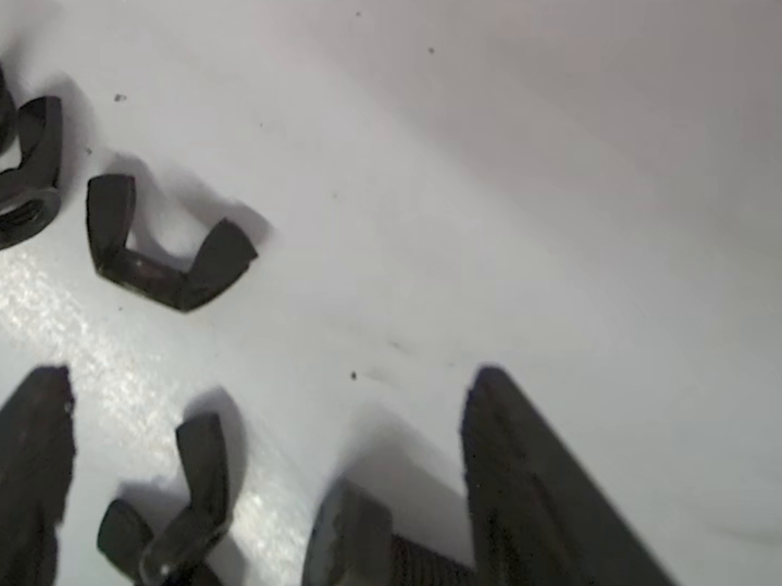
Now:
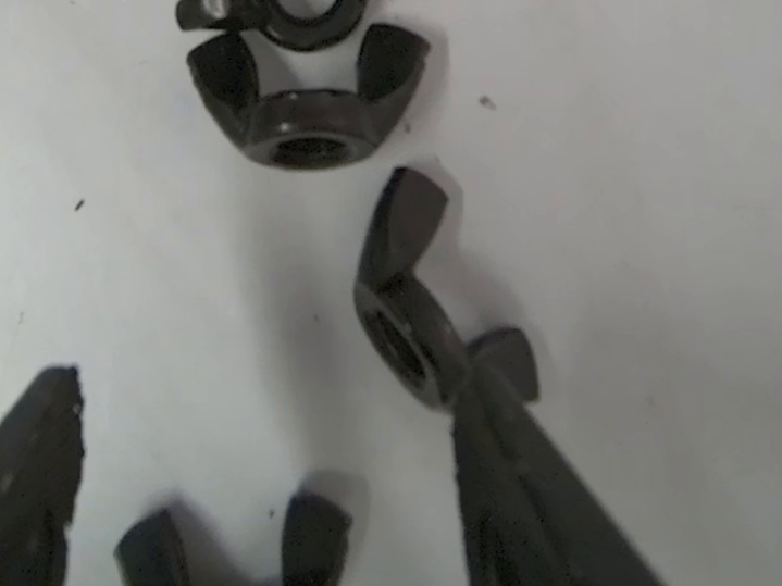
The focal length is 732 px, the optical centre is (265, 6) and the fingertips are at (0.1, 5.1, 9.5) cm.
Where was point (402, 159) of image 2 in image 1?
[90, 172]
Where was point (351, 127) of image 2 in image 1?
[31, 186]
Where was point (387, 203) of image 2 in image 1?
[85, 211]
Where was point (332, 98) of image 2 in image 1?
[7, 176]
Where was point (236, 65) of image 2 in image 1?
out of view
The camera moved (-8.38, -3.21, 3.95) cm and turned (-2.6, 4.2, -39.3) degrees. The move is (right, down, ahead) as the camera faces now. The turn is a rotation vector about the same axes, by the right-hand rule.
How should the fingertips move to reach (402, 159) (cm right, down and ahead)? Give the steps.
In image 1: (90, 172)
Lens distortion: small
With the camera's turn undone = (90, 172) rotated by (2.6, -4.2, 39.3) degrees = (-19, -25)
Shift in x = -19 - 402 = -421 px
Pixels from centre = -19 - 265 = -284 px
Depth = (focal length × move right - pixels from centre × move ahead) / shift = (732 × (-8.38) - (-284) × 3.95) / (-421) = (-6134.16 - (-1121.8)) / (-421) = -5012.36 / (-421) = 11.9 cm
Right of the camera ≈ 2.2 cm
Down from the camera ≈ 2.3 cm
Offset = (right, down, depth) - fingertips = (2.2, 2.3, 11.9) - (0.1, 5.1, 9.5) = (2.1, -2.8, 2.4) cm
Between the fingers? no
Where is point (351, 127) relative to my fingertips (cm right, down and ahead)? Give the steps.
In image 1: (31, 186)
Lens distortion: small
With the camera's turn undone = (31, 186) rotated by (2.6, -4.2, 39.3) degrees = (-77, -52)
Shift in x = -77 - 351 = -428 px
Pixels from centre = -77 - 265 = -342 px
Depth = (focal length × move right - pixels from centre × move ahead) / shift = (732 × (-8.38) - (-342) × 3.95) / (-428) = (-6134.16 - (-1350.9)) / (-428) = -4783.26 / (-428) = 11.2 cm
Right of the camera ≈ 1.3 cm
Down from the camera ≈ 1.7 cm
Offset = (right, down, depth) - fingertips = (1.3, 1.7, 11.2) - (0.1, 5.1, 9.5) = (1.2, -3.4, 1.7) cm
Between the fingers? no
